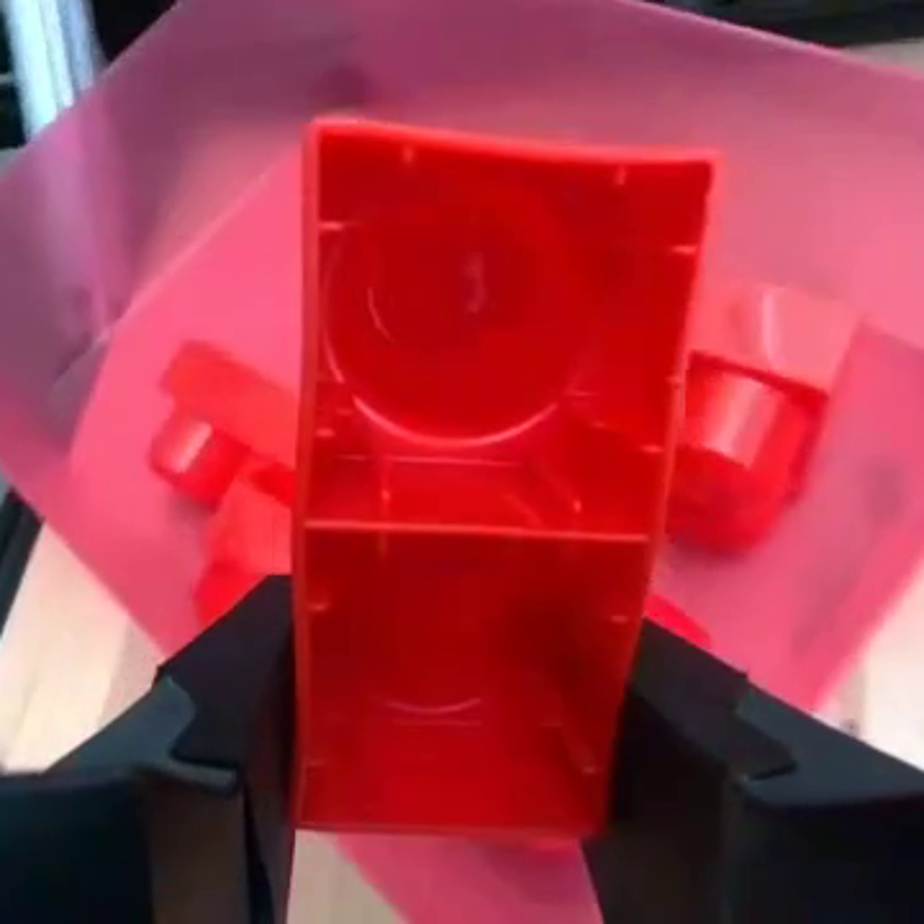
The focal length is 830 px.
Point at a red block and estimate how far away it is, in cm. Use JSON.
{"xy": [501, 252], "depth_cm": 6.8}
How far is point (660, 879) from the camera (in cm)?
7.3
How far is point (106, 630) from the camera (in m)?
0.249
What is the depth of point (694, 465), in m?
0.186
